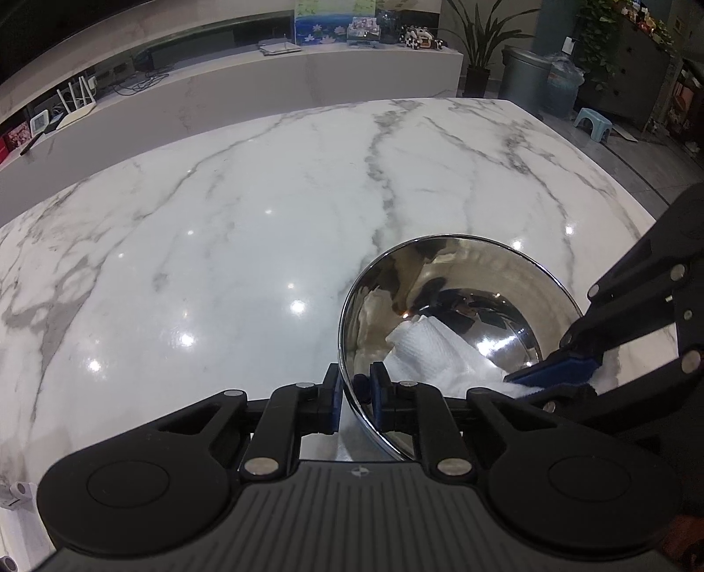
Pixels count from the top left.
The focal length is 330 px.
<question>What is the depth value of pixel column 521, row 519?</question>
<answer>4.1 centimeters.</answer>
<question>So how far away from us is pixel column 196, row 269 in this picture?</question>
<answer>23.8 centimeters.</answer>
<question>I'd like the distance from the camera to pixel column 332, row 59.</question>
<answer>106.0 centimeters.</answer>
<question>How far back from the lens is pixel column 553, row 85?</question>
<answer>138.9 centimeters.</answer>
